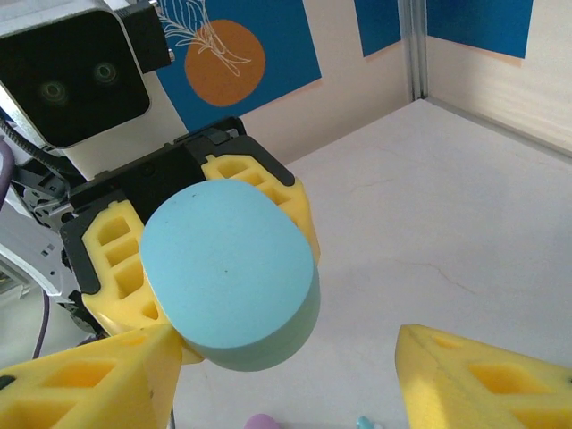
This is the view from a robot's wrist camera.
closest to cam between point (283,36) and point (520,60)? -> point (520,60)
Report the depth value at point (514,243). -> 487 millimeters
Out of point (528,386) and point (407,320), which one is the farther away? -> point (407,320)
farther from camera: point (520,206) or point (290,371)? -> point (520,206)
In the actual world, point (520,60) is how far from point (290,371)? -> 626 millimeters
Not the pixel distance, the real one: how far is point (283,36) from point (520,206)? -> 529 millimeters
